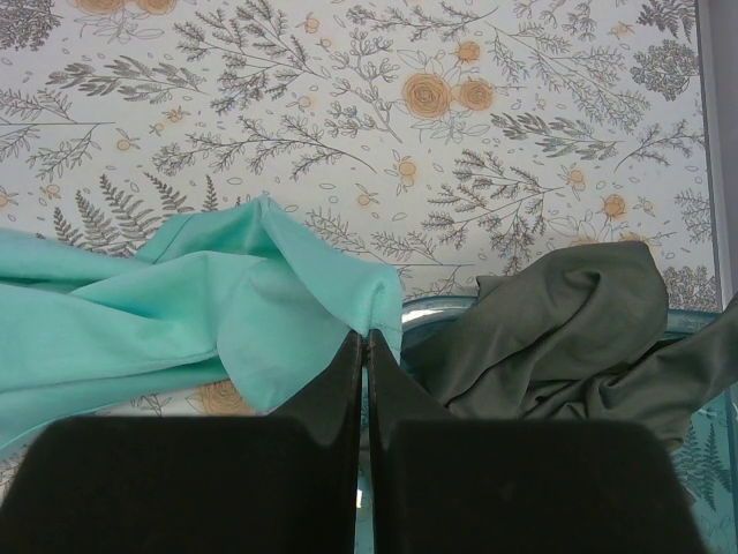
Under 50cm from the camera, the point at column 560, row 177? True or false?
True.
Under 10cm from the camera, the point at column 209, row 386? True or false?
False.
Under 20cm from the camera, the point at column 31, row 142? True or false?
False.
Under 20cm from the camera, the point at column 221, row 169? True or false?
False.
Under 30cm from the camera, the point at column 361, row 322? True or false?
True.
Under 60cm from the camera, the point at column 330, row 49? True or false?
True.
